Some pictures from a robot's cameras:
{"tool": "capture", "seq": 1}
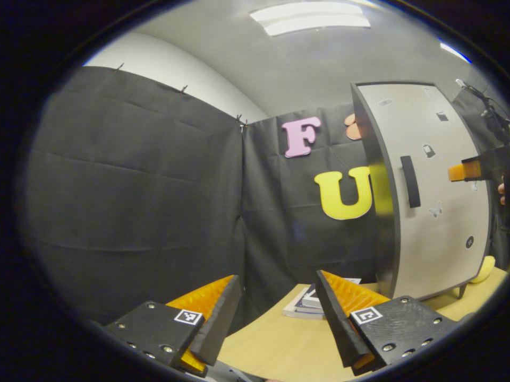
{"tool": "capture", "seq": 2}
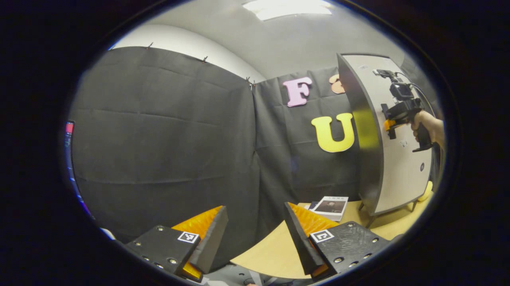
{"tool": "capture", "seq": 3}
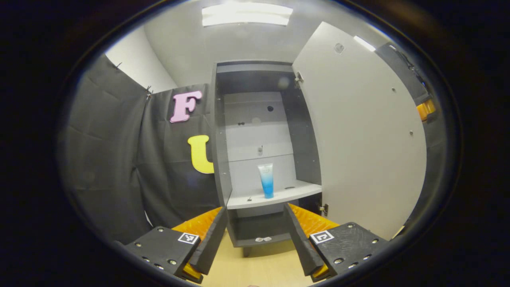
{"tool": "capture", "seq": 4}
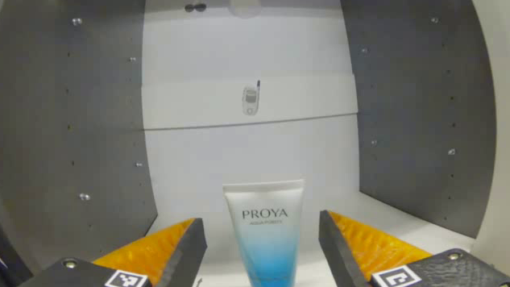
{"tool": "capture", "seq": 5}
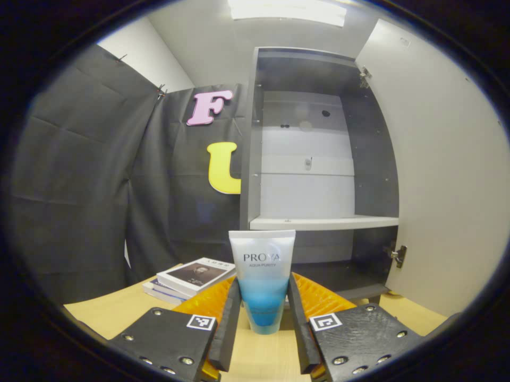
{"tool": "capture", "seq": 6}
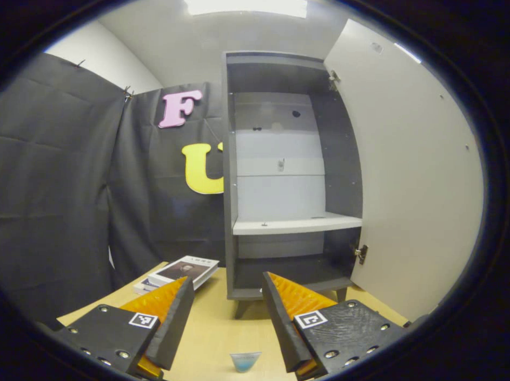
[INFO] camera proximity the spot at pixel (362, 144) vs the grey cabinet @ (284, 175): The spot at pixel (362, 144)
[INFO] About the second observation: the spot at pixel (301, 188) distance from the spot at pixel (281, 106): 92 centimetres
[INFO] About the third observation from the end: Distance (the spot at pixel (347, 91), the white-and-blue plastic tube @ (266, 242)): 38 centimetres
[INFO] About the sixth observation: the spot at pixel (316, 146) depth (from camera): 19 centimetres
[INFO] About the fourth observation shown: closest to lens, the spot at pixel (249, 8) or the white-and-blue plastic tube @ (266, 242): The white-and-blue plastic tube @ (266, 242)
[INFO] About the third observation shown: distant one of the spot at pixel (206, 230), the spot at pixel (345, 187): The spot at pixel (345, 187)
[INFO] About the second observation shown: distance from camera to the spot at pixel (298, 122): 109 centimetres
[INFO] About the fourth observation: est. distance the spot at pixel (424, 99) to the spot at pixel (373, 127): 14 centimetres
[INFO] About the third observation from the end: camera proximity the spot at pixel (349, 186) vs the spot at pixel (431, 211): The spot at pixel (431, 211)
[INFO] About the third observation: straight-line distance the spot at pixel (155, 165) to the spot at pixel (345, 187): 126 centimetres
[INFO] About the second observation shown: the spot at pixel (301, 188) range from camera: 105 centimetres
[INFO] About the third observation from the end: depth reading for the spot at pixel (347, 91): 46 centimetres
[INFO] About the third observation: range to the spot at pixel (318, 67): 33 centimetres
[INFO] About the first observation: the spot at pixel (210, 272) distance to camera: 86 centimetres
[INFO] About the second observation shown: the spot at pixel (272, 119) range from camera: 120 centimetres
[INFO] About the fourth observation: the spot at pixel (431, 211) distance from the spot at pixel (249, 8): 48 centimetres
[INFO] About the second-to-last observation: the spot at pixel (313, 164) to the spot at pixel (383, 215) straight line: 9 centimetres
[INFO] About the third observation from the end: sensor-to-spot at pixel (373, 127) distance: 41 centimetres
